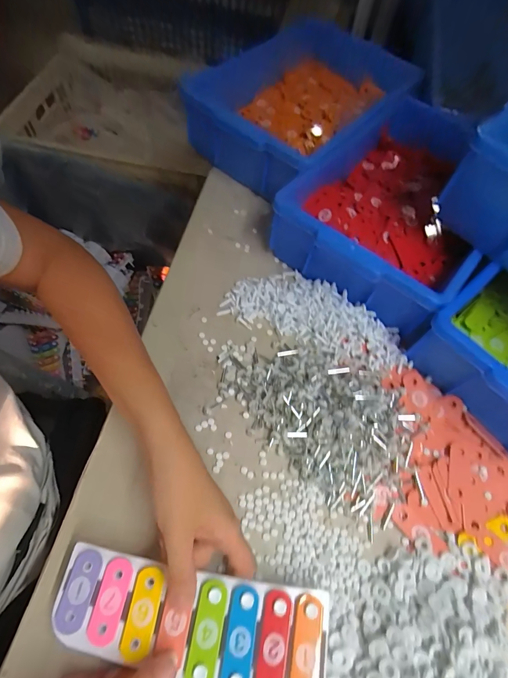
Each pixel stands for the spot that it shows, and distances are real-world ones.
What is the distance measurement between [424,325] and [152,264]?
932 mm

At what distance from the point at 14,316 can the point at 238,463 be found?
1.085 metres

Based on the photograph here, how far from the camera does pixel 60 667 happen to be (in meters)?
0.248

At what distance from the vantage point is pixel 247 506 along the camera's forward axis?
329 mm

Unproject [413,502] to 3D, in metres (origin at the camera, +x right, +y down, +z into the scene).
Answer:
(0.171, 0.178, 0.346)

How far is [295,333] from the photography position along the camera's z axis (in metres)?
0.447

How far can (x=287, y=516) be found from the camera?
329 millimetres

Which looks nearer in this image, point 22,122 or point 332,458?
point 332,458

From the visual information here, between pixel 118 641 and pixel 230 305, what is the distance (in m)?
0.364

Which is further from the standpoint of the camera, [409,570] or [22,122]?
[22,122]

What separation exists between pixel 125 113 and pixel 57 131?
0.231 metres

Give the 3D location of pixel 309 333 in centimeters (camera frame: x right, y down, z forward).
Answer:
(7.3, -0.4, 44.8)

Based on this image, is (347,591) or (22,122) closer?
(347,591)

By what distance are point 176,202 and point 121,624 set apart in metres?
0.982

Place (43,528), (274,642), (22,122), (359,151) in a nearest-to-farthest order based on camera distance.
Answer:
(274,642), (43,528), (359,151), (22,122)

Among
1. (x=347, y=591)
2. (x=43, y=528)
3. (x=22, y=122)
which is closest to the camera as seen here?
(x=347, y=591)

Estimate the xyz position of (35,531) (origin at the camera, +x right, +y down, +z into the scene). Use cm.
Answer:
(-24.3, 21.6, 34.1)

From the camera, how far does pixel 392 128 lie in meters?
0.616

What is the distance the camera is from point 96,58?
1352 millimetres

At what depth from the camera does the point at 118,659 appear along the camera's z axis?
9.09 inches

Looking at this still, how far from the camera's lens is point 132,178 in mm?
978

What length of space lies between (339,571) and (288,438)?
0.137 metres

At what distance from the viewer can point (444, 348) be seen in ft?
1.257
